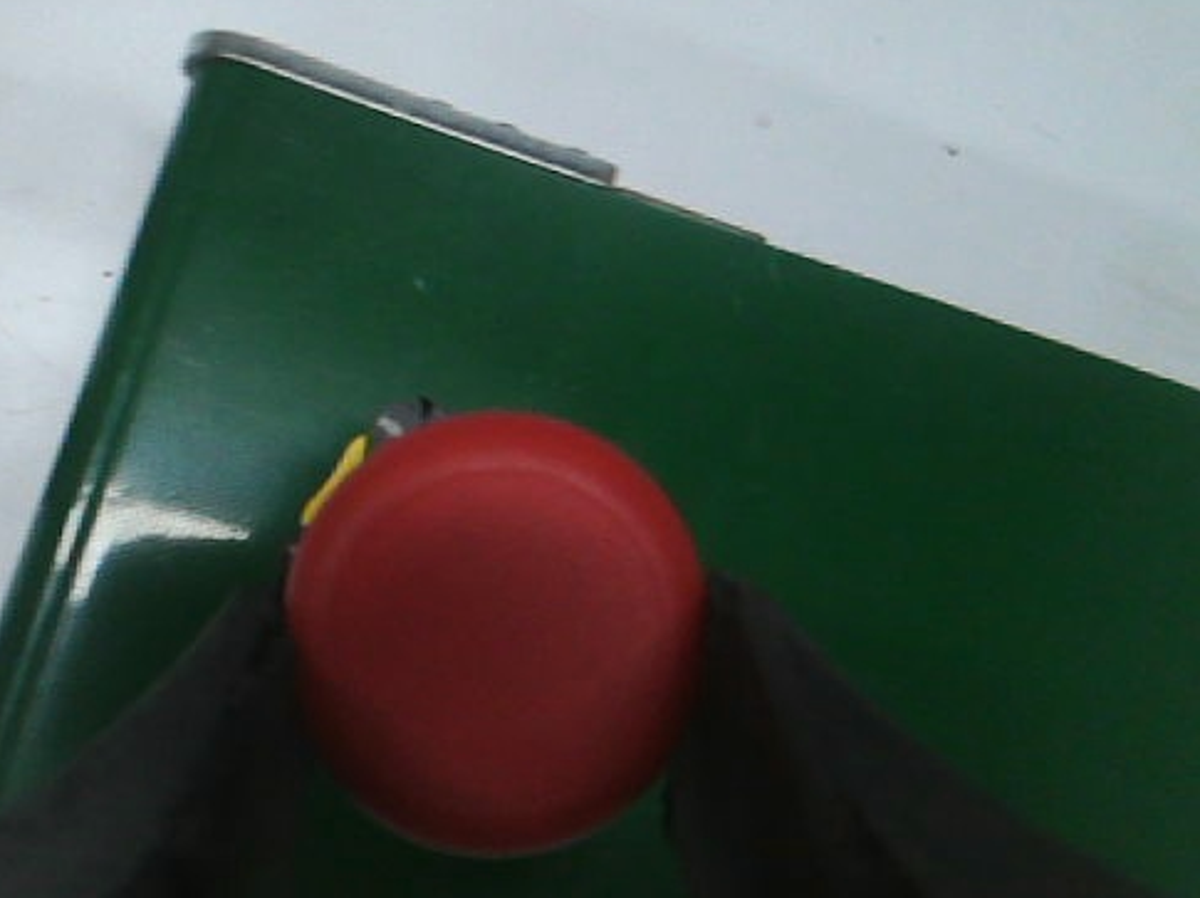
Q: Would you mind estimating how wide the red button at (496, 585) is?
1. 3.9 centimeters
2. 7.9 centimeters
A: 1. 3.9 centimeters
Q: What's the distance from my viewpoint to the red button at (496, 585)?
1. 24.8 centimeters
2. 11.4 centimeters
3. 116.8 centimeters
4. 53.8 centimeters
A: 2. 11.4 centimeters
